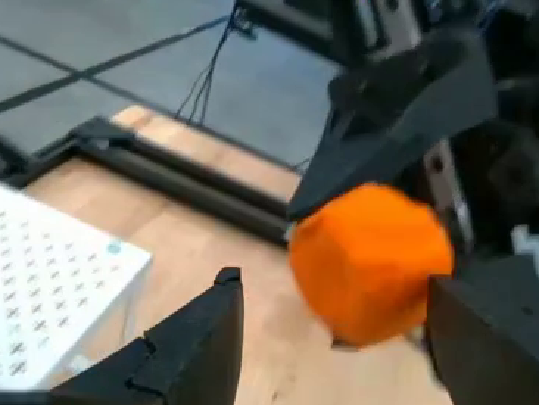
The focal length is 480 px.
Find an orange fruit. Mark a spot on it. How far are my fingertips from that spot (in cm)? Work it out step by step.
Where the fingertips would meet: pixel (333, 291), depth ≈ 11.0 cm
Orange fruit: pixel (370, 262), depth ≈ 10.8 cm
Ahead = object depth − fingertip depth = 10.8 − 11.0 = -0.2 cm
Right of the fingertips ≈ 0.8 cm
Down from the fingertips ≈ -0.7 cm
Straight-line distance = √(ahead² + right² + down²) = √((-0.2)² + 0.8² + (-0.7)²) = 1.1 cm
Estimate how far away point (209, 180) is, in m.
0.614
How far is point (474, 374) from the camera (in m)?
0.084
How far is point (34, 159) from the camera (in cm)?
52.4
